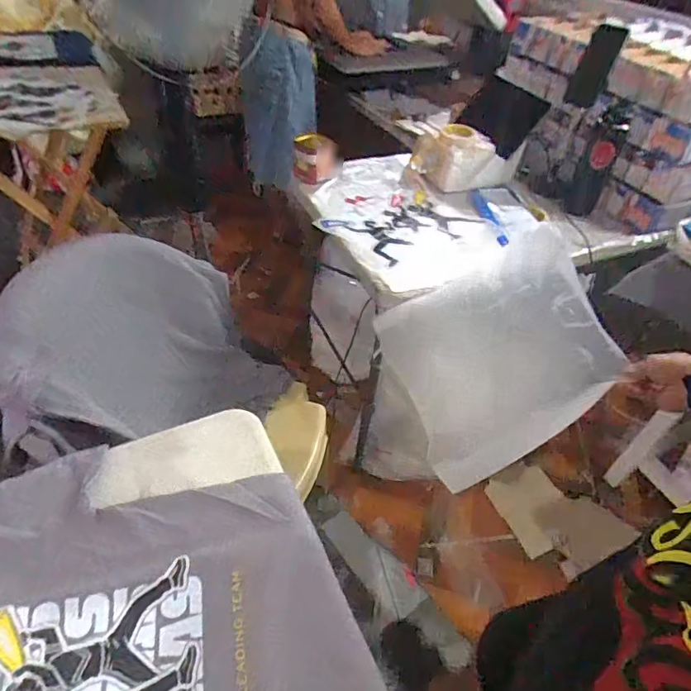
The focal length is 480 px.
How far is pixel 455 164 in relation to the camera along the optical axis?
4.388 feet

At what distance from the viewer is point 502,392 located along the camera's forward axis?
784 mm

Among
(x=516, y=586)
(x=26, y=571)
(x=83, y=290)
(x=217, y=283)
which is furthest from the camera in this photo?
(x=516, y=586)

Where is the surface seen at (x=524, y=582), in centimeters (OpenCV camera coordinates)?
(49.7, 65.7, 134.1)

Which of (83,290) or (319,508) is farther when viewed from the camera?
(319,508)

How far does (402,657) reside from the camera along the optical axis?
1158 mm

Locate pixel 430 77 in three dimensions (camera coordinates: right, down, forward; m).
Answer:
(0.345, -1.093, 1.969)

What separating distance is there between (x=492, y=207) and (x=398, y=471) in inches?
32.90

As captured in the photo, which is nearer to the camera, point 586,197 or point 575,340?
point 575,340

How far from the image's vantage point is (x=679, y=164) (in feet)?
3.811

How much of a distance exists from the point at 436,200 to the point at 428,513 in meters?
0.936

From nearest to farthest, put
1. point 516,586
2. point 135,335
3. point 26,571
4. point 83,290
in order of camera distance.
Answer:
point 26,571 → point 83,290 → point 135,335 → point 516,586

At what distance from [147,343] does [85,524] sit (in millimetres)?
568

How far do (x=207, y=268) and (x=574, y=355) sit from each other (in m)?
0.818

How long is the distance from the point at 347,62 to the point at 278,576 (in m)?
2.060

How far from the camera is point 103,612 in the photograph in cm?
53.1

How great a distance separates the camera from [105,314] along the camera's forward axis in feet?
3.361

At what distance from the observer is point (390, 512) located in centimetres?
149.2

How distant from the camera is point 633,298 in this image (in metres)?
0.980

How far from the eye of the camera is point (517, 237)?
128.5cm

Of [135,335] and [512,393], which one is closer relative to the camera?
[512,393]

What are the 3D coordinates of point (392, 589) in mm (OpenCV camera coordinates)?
(127, 666, 1318)

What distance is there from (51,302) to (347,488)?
981 millimetres
